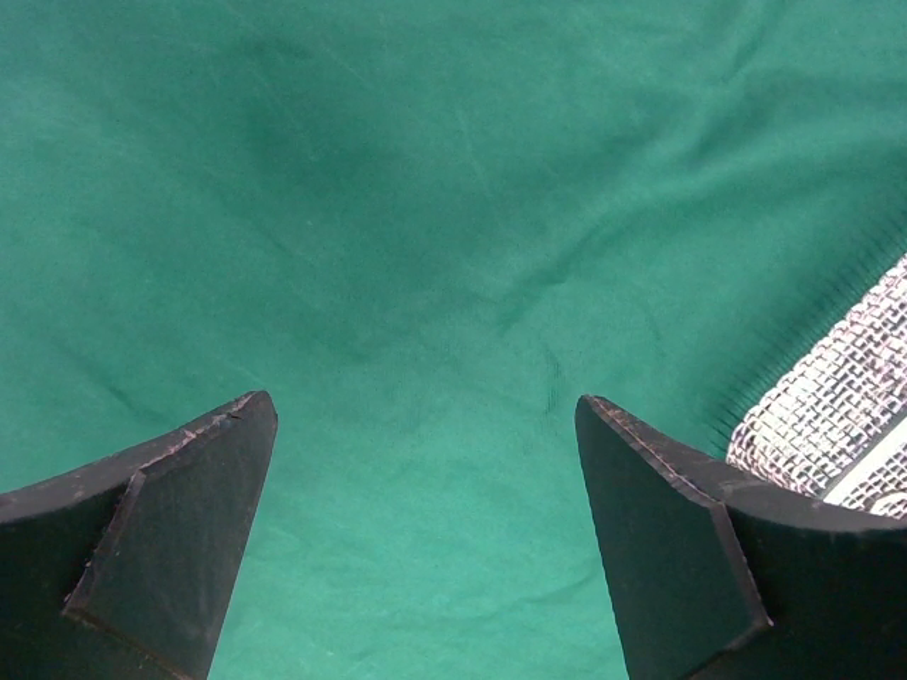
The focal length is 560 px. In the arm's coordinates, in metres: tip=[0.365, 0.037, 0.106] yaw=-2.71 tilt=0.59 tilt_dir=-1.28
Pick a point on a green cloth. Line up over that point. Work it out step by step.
Green cloth: pixel (430, 220)
Where the gripper would land: (411, 321)
Offset right in the picture ≈ 0.007 m
Offset up in the picture ≈ 0.042 m
Picture right, in the arm's axes = (cos(yaw), sin(yaw)) = (cos(-2.71), sin(-2.71)) = (-0.908, -0.418)
Picture up, in the arm's axes = (-sin(yaw), cos(yaw)) = (0.418, -0.908)
Move = offset right · picture right + offset up · picture up = 0.007 · (-0.908, -0.418) + 0.042 · (0.418, -0.908) = (0.011, -0.041) m
Goal = tip + move = (0.365, 0.037) + (0.011, -0.041) = (0.376, -0.004) m
Length of the move = √(0.011² + (-0.041)²) = 0.042 m
Lined up before the move (within 0.02 m)? 0.042 ≥ 0.02, so no
